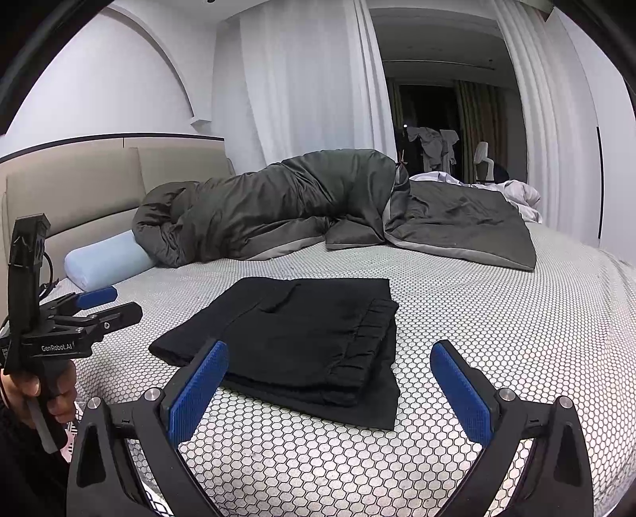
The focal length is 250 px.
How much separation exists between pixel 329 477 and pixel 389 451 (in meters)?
0.052

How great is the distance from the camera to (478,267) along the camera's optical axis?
52.6 cm

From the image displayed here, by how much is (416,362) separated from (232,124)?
11.640ft

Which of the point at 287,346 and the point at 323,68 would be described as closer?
the point at 287,346

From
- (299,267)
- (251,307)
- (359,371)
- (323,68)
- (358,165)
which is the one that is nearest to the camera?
(359,371)

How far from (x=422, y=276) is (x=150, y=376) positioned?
1.793 ft

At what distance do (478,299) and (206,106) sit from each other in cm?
363.2

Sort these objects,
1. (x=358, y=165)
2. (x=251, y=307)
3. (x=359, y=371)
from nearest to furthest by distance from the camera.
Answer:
(x=359, y=371), (x=251, y=307), (x=358, y=165)

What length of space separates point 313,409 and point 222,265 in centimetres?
65.9

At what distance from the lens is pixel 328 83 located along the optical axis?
8.123 feet

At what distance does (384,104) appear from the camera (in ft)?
8.196

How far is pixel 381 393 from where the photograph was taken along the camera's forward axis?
7.89 inches

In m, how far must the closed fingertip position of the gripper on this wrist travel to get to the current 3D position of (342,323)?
0.166

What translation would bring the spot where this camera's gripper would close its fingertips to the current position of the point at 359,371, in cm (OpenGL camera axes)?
(2.8, -5.7, -7.9)

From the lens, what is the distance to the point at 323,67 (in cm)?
239.3

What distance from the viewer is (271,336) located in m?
0.281

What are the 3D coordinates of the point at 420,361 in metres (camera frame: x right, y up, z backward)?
(0.108, -0.108, -0.256)

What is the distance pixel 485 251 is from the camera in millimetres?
566

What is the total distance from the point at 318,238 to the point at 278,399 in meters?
0.757

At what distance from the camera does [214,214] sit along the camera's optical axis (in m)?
0.747

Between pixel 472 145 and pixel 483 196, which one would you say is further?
pixel 472 145

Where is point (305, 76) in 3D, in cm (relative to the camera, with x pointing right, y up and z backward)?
(-28.9, 255.8, -247.7)

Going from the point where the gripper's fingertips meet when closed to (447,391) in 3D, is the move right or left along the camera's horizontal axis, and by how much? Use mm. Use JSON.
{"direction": "right", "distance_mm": 51}

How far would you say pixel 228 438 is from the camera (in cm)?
17.0

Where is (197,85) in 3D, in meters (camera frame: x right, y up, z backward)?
(-1.712, 2.425, -2.172)

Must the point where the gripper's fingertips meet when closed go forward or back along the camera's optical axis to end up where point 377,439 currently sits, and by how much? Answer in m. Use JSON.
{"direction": "forward", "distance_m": 0.036}

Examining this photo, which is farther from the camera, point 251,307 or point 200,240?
point 200,240
